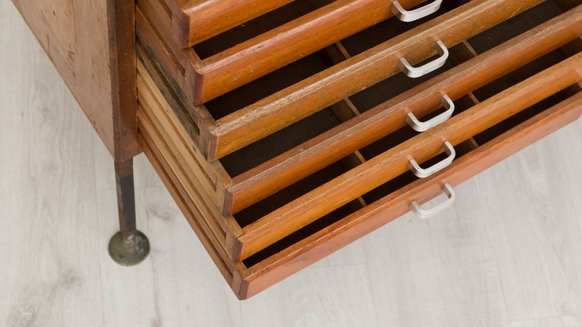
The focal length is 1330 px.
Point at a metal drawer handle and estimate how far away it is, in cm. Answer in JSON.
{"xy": [434, 120], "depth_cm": 176.6}
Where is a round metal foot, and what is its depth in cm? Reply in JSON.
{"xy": [129, 249], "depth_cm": 222.5}
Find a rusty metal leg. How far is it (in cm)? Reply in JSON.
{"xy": [128, 232], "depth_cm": 218.9}
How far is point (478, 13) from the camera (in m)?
1.740
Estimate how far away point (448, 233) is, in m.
2.326
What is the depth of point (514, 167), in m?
2.400
